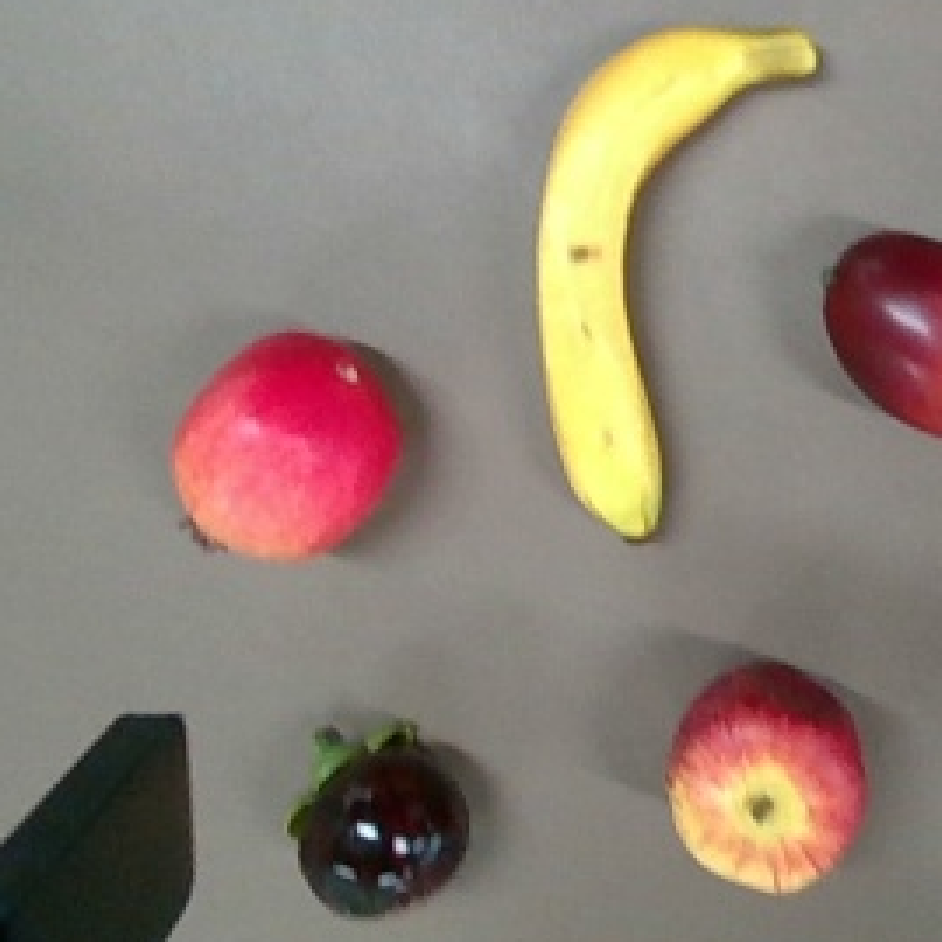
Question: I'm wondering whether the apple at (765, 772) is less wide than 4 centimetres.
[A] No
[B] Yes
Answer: A

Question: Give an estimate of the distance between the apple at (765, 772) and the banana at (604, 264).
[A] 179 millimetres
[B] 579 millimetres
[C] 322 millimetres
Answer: A

